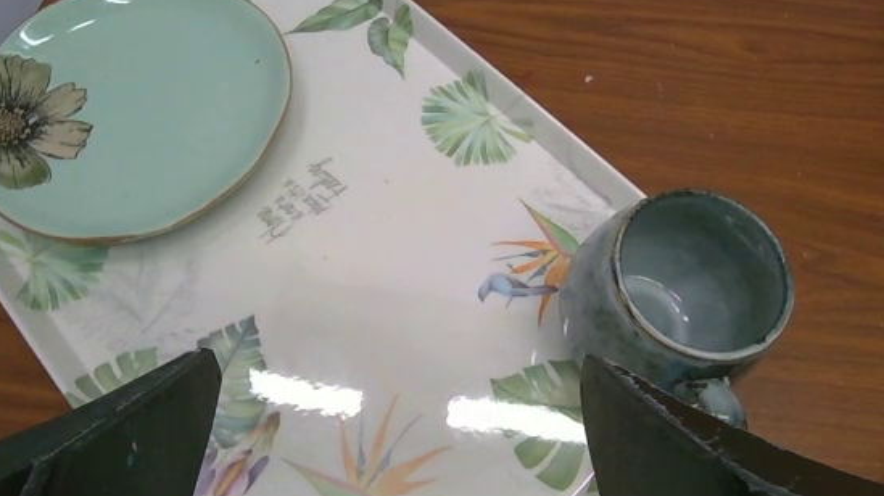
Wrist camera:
- Estimate the straight-line distance from the gripper tips to the leaf-patterned tray at <408, 281>.
- approx. 0.206 metres
- How far do I need to slide sideways to line up with the pale green plate at <134, 102>?
- left 0.177 metres
- Is the grey mug at <688, 287> to the gripper's left or to its right?
- right
- Looking down the gripper's axis, how far ahead of the tips is the pale green plate at <134, 102>?
- approx. 0.258 metres
